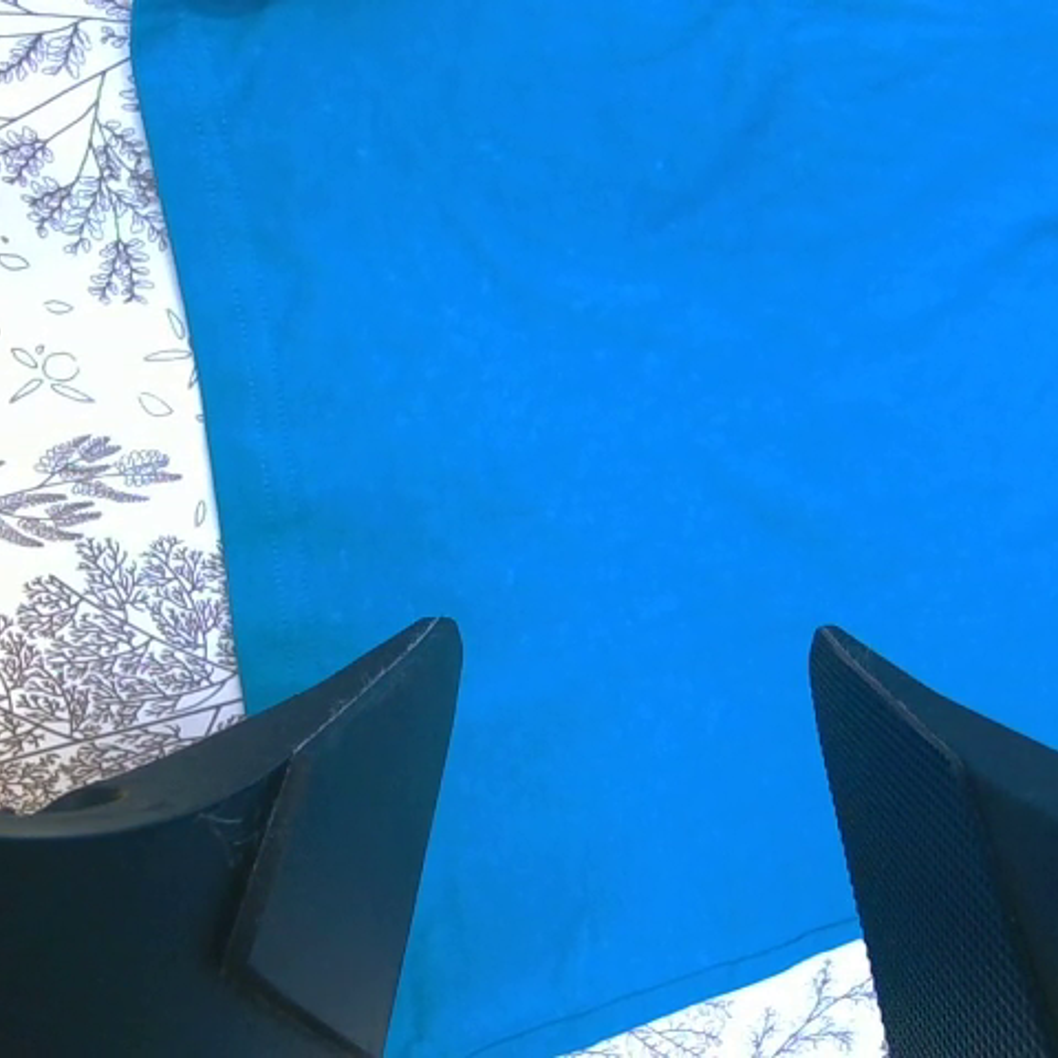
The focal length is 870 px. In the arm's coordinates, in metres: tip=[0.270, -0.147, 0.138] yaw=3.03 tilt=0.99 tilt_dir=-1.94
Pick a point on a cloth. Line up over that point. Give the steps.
Cloth: pixel (649, 340)
Where the gripper would land: (485, 620)
Offset right in the image ≈ 0.051 m
Offset up in the image ≈ 0.091 m
Image right, in the arm's axes = (cos(yaw), sin(yaw)) = (cos(3.03), sin(3.03)) = (-0.994, 0.111)
Image up, in the arm's axes = (-sin(yaw), cos(yaw)) = (-0.111, -0.994)
Move = offset right × image right + offset up × image up = 0.051 × (-0.994, 0.111) + 0.091 × (-0.111, -0.994) = (-0.061, -0.085) m
Goal = tip + move = (0.270, -0.147) + (-0.061, -0.085) = (0.209, -0.232) m
Length of the move = √((-0.061)² + (-0.085)²) = 0.105 m
Lined up before the move (within 0.02 m)? 0.105 ≥ 0.02, so no
